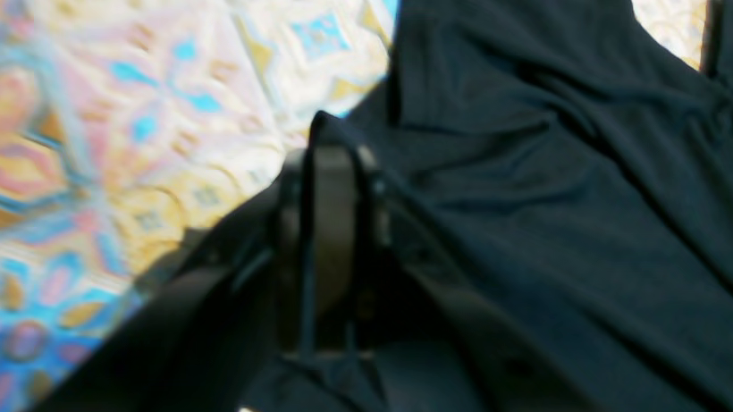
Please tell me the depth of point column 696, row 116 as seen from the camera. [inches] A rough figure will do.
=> 14 in
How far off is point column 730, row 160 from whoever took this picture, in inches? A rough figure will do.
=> 14 in
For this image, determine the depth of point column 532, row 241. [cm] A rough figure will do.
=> 28 cm
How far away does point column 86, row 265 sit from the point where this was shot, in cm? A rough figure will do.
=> 21 cm
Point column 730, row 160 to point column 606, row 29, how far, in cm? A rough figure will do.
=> 12 cm
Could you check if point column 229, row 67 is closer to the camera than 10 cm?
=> no
